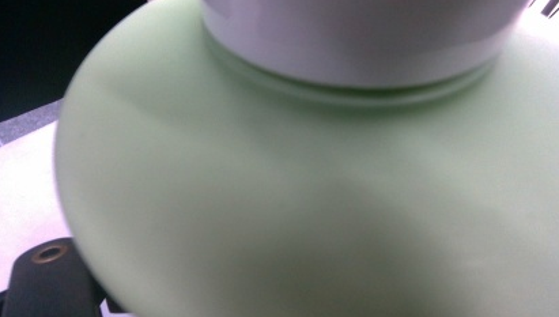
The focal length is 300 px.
Input: Is it pixel x=15, y=148 or pixel x=10, y=227 that's farther from the camera?
Output: pixel x=15, y=148
Input: If I'm looking through this camera, how far away is pixel x=48, y=129?
Output: about 0.352 m
Input: How far does the camera sit from pixel x=41, y=211?
Output: about 0.288 m
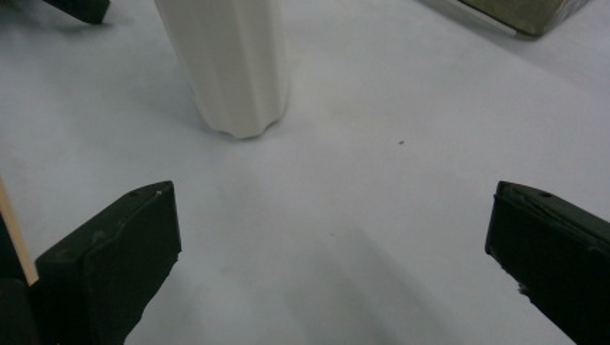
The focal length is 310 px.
Input: Is it pixel x=416, y=260 or the bin seen at x=531, y=15 that's farther from the camera?
Output: the bin seen at x=531, y=15
Input: If I'm looking through this camera, how far away is pixel x=433, y=253?
Output: about 0.138 m
Input: How far does the camera sit from pixel x=380, y=177?
Output: about 0.158 m
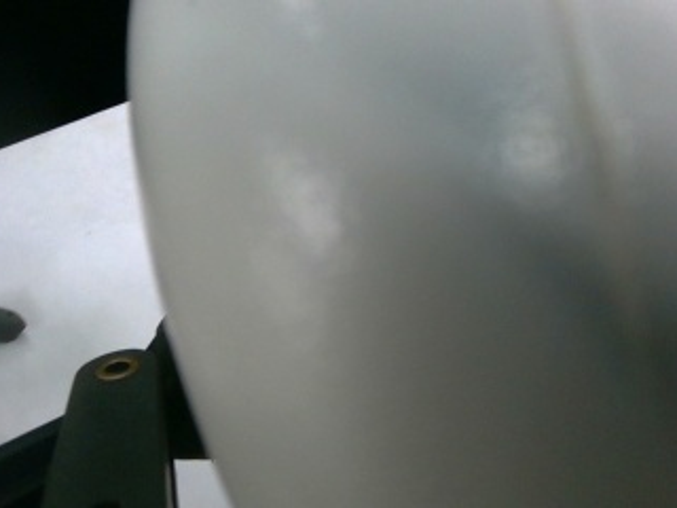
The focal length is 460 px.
Input: Is it pixel x=47, y=250 or pixel x=85, y=352 that's farther from the camera?
Output: pixel x=47, y=250
Input: If I'm looking through this camera, how far away is pixel x=102, y=193?
Output: about 0.394 m
Input: How far does the camera sit from pixel x=130, y=210?
Output: about 0.382 m
